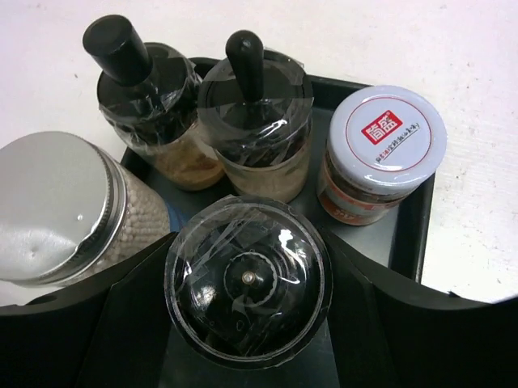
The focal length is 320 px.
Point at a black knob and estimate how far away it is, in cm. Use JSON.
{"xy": [112, 42], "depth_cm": 14.2}
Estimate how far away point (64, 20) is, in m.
0.343
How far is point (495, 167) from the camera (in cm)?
25.3
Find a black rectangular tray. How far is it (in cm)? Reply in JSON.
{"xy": [392, 242], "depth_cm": 24.2}
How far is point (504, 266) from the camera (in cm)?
23.1
